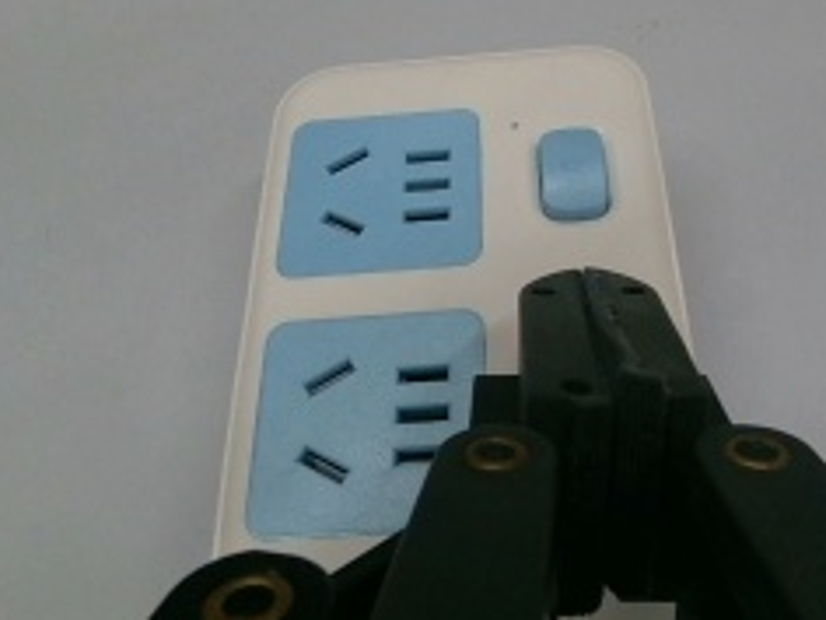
Input: Determine the physical width of the small blue rocker switch at x=572, y=173.
Output: The span of the small blue rocker switch at x=572, y=173 from edge to edge is 1.1 cm.
Input: How far does the camera sit from the small blue rocker switch at x=572, y=173?
Output: The small blue rocker switch at x=572, y=173 is at a depth of 12.9 cm.
Input: Estimate depth: the flat power strip at x=453, y=264.
Output: The depth of the flat power strip at x=453, y=264 is 12.3 cm.
